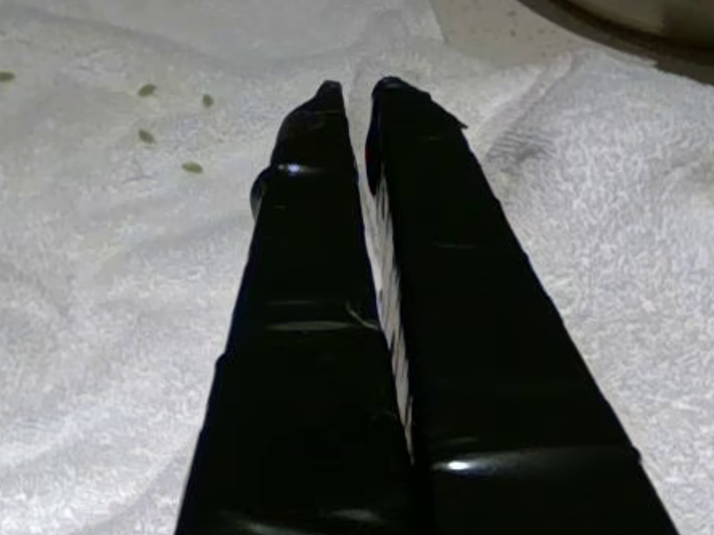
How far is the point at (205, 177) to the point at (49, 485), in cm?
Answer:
12.8
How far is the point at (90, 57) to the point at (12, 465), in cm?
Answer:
18.5
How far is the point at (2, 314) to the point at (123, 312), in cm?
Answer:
4.1
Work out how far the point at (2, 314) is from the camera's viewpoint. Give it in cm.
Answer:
34.8
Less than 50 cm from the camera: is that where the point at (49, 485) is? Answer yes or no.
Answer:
yes
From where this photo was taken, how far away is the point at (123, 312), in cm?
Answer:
34.9
